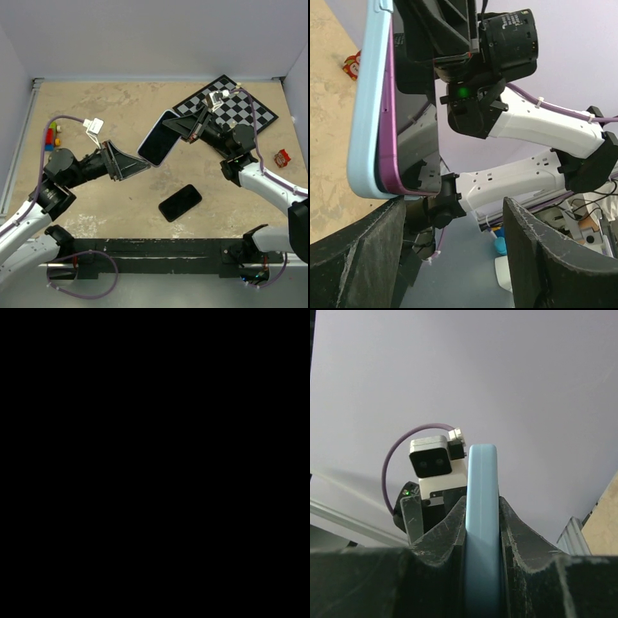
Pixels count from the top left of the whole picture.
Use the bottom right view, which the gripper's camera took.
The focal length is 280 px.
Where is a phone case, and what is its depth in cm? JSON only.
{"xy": [482, 483], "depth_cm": 11.0}
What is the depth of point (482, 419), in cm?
76.4
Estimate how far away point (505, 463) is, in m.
0.80
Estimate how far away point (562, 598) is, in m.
0.03
